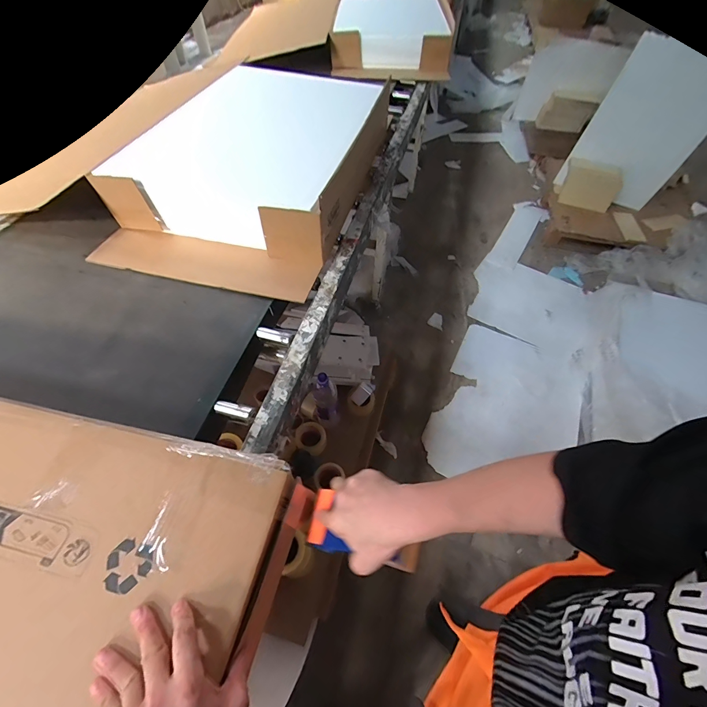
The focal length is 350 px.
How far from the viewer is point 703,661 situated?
185mm

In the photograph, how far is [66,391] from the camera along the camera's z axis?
2.215 ft

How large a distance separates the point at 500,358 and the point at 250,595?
1675 millimetres

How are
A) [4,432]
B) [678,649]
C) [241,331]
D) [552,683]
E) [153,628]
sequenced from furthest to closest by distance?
1. [241,331]
2. [4,432]
3. [153,628]
4. [552,683]
5. [678,649]

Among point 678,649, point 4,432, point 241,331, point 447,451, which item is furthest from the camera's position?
point 447,451

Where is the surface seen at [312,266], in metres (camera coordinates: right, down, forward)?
(-0.107, -0.224, 0.907)

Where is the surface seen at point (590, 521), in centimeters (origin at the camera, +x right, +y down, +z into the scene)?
(21.4, 15.1, 31.7)

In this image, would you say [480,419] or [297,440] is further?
[480,419]

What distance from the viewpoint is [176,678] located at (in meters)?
0.306

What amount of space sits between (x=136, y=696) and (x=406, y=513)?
28.4 centimetres

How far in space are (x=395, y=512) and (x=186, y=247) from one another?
892 mm

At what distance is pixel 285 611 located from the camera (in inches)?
40.78

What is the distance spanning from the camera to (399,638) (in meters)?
1.046

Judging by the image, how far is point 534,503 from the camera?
35.0 cm

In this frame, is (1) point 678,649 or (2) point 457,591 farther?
(2) point 457,591

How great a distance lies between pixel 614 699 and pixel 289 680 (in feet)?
3.638

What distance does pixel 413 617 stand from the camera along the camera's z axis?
1126 mm

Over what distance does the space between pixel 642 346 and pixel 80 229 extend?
206.5 centimetres

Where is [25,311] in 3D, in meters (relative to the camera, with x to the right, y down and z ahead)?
(-0.754, -0.096, 0.807)

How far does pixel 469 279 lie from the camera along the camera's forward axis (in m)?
2.166

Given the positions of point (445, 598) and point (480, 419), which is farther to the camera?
point (480, 419)

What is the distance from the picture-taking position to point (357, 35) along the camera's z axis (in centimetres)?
171.1

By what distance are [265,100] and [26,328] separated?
40.85 inches
